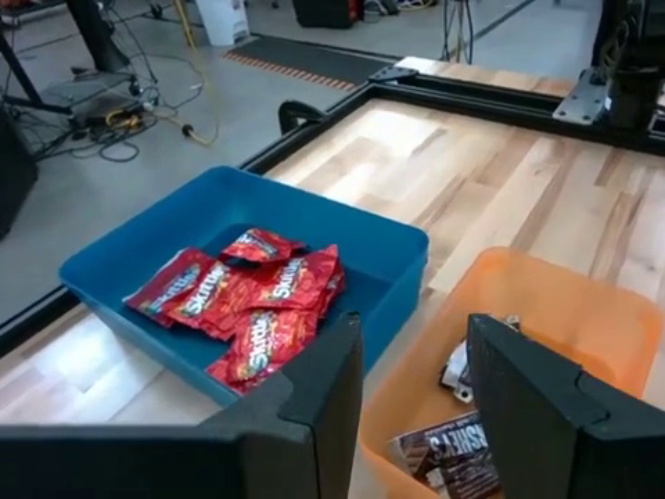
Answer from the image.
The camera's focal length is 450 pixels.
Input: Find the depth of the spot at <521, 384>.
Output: 0.071 meters.
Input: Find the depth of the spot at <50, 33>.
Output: 4.432 meters.
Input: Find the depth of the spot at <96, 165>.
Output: 2.627 meters.
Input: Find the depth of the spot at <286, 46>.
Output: 3.844 meters.
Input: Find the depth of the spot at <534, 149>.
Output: 0.548 meters.
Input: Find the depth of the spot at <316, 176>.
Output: 0.562 meters.
